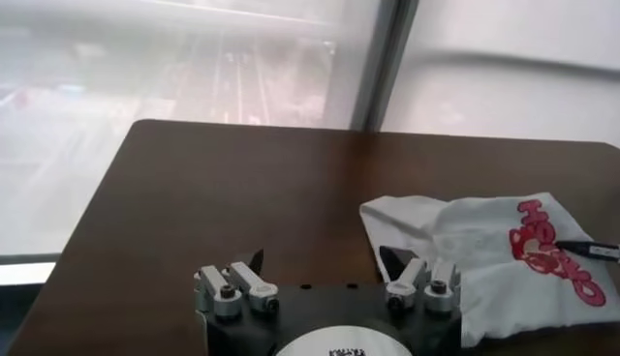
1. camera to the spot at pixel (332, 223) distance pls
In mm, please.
445 millimeters
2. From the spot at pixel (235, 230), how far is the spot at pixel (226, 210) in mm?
40 millimeters
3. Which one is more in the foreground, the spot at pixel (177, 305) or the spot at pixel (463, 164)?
the spot at pixel (177, 305)
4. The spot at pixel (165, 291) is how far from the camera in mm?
343 millimeters
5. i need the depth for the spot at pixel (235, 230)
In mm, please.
416 millimeters
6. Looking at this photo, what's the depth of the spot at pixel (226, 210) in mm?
442 millimeters
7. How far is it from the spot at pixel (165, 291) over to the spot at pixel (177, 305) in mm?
23 millimeters
